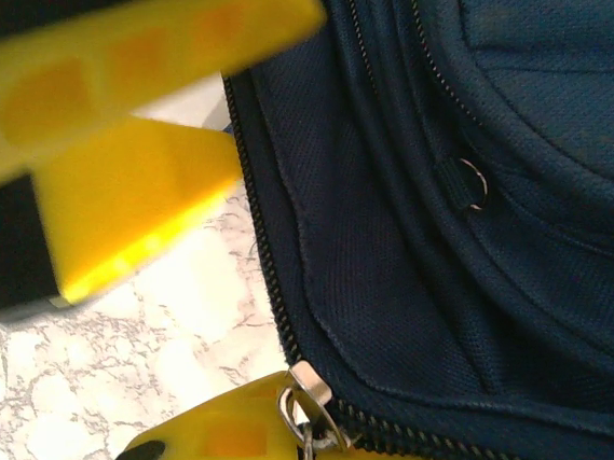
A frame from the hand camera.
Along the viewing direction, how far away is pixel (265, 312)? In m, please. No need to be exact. 0.17 m
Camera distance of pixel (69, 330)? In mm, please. 199 mm
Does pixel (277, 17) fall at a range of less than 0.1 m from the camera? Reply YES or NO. YES
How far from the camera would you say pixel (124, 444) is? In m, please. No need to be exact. 0.18 m
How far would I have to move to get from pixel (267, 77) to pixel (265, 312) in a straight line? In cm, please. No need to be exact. 10 cm
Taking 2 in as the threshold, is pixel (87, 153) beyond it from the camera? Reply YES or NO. YES
